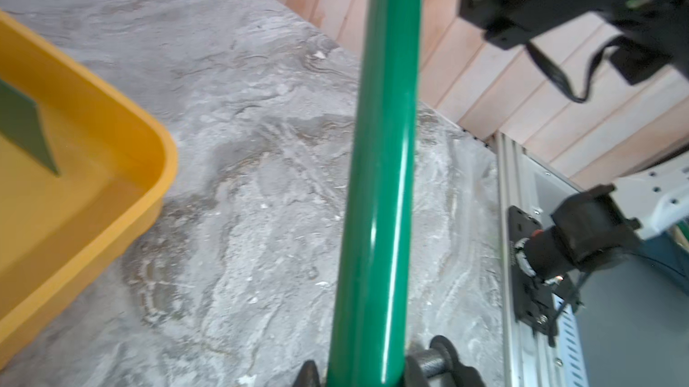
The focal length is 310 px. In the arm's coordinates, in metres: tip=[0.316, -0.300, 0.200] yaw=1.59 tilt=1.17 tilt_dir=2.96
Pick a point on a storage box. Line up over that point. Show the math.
Storage box: pixel (24, 226)
Spot straight below the gripper: (357, 370)
Error right in the image ≈ -0.190 m
Error up in the image ≈ 0.106 m
Image right, in the arm's axes = (cos(yaw), sin(yaw)) = (cos(1.59), sin(1.59)) = (-0.019, 1.000)
Image up, in the arm's axes = (-sin(yaw), cos(yaw)) = (-1.000, -0.019)
Move = error right × image right + error up × image up = -0.190 × (-0.019, 1.000) + 0.106 × (-1.000, -0.019) = (-0.102, -0.192) m
New position = tip + move = (0.316, -0.300) + (-0.102, -0.192) = (0.214, -0.492) m
Distance to move = √((-0.102)² + (-0.192)²) = 0.217 m
Lined up before moving (within 0.02 m)? 0.217 ≥ 0.02, so no
